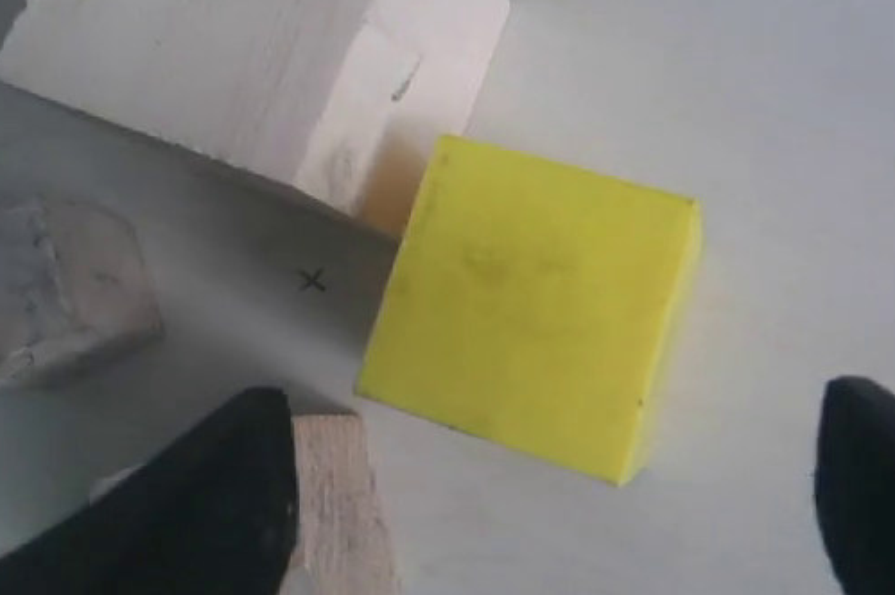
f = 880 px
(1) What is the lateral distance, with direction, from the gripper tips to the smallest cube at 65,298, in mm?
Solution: 123 mm left.
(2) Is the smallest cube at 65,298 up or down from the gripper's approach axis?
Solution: Down.
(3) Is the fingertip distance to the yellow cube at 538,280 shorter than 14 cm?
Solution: Yep.
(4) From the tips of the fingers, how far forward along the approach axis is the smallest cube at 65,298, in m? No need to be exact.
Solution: 0.11 m.
